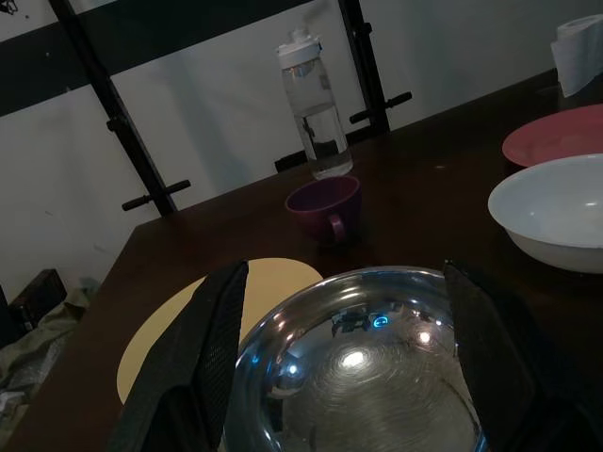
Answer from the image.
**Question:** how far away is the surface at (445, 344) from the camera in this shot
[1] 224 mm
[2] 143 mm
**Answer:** [1]

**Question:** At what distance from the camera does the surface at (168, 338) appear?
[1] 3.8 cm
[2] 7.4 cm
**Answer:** [2]

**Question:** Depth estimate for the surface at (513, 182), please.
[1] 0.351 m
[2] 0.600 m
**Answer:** [1]

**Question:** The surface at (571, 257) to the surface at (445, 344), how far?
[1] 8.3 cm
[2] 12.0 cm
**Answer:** [2]

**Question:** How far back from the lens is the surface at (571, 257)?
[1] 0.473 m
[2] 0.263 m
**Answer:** [2]

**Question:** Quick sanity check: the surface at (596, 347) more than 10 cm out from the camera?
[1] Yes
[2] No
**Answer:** [1]

